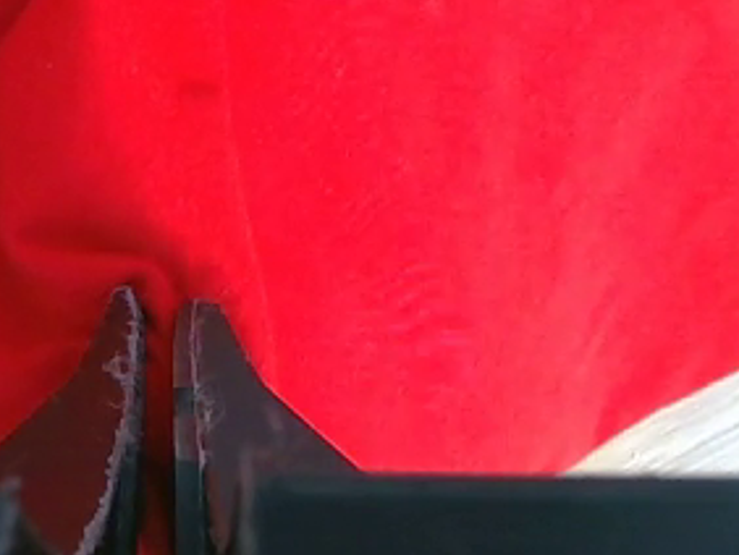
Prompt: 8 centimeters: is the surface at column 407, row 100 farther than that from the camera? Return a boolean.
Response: True

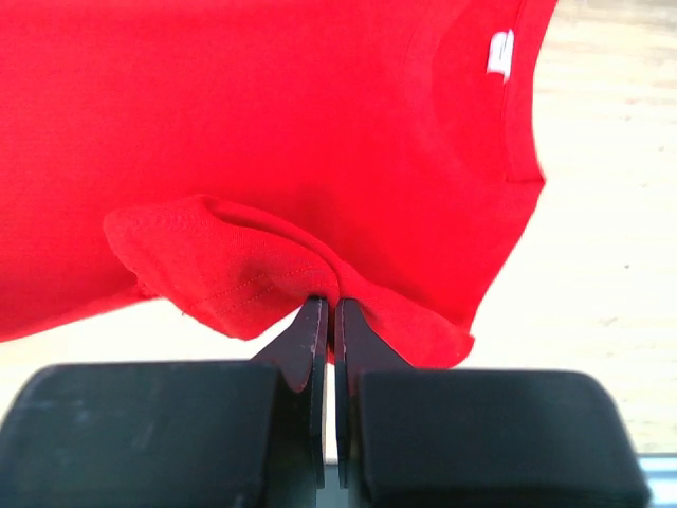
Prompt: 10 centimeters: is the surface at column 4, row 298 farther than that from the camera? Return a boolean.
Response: True

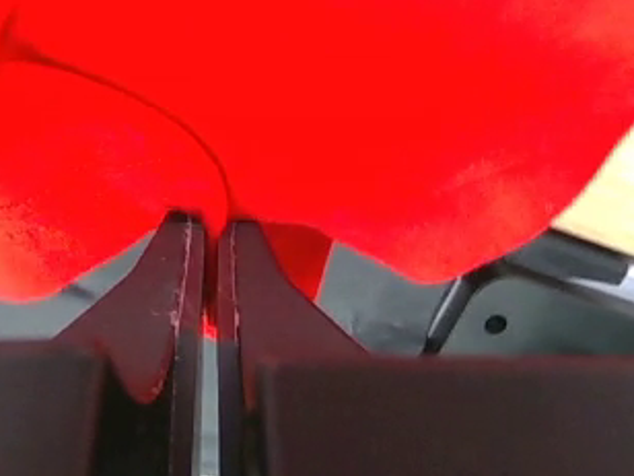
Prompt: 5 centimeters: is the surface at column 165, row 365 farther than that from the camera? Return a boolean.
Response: True

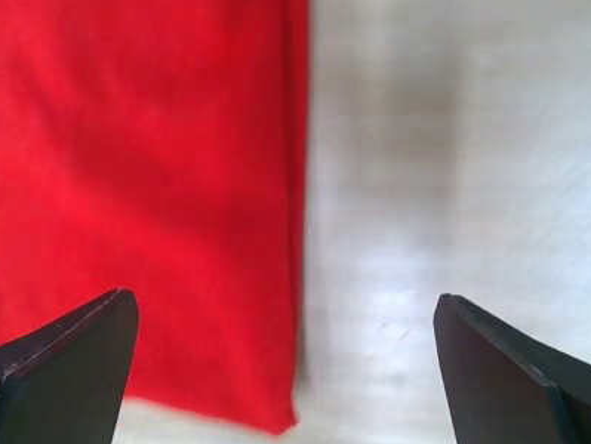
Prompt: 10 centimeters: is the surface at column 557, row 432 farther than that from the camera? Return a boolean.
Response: False

